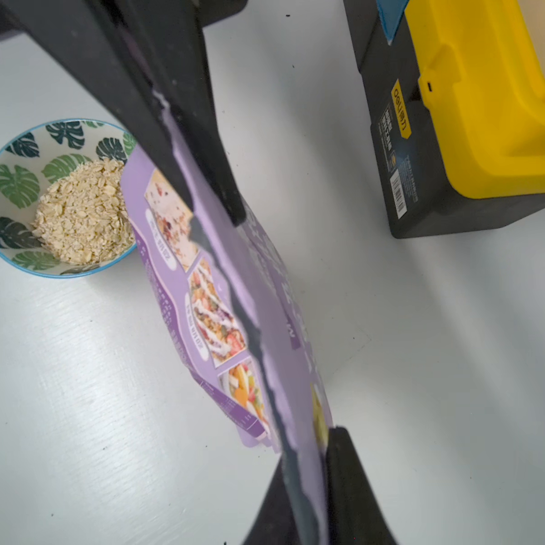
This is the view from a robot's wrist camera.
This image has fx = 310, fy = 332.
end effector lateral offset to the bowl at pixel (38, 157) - Left 23 cm
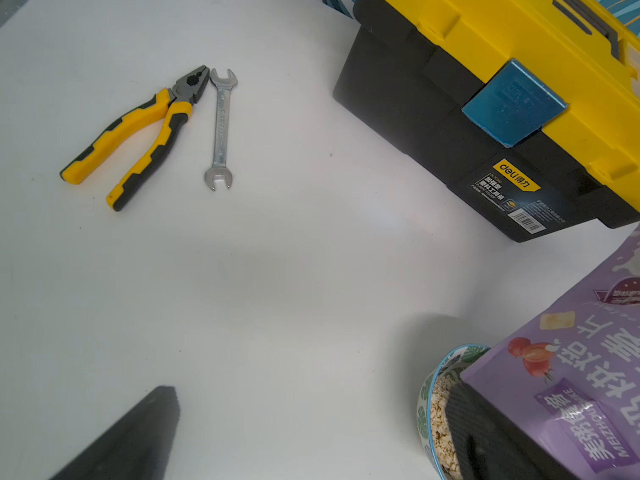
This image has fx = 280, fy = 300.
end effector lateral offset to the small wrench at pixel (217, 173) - Left 9 cm
